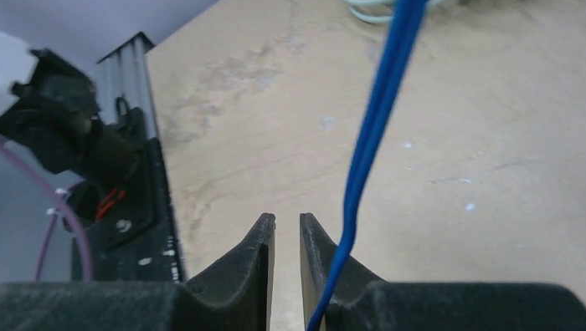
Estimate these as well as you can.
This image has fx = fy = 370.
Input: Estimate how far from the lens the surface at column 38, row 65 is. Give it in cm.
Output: 32.1 centimeters.
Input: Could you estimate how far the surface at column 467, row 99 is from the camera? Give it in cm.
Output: Roughly 29.9 centimeters.
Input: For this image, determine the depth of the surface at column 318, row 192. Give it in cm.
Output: Somewhere near 31.3 centimeters.
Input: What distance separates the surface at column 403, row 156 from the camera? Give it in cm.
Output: Approximately 29.7 centimeters.
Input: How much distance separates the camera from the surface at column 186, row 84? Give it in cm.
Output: Roughly 49.1 centimeters.
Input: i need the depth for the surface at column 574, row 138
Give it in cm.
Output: Estimated at 24.8 centimeters.
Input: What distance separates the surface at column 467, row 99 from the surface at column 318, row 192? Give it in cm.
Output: My estimate is 14.4 centimeters.
